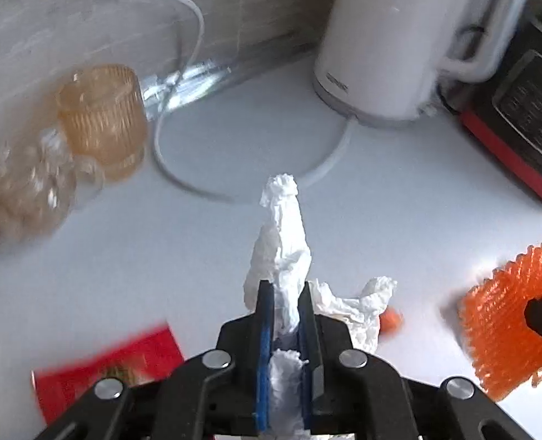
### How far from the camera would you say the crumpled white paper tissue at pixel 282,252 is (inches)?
4.5 inches or so.

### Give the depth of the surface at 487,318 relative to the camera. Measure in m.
Looks like 0.138 meters.

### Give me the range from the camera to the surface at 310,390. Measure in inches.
2.7 inches, roughly.

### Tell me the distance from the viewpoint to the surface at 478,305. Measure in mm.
The depth is 141 millimeters.

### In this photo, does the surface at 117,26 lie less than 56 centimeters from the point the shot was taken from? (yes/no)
yes

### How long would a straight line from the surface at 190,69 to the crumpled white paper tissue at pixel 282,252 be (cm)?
Around 30.2 centimeters, point to point.

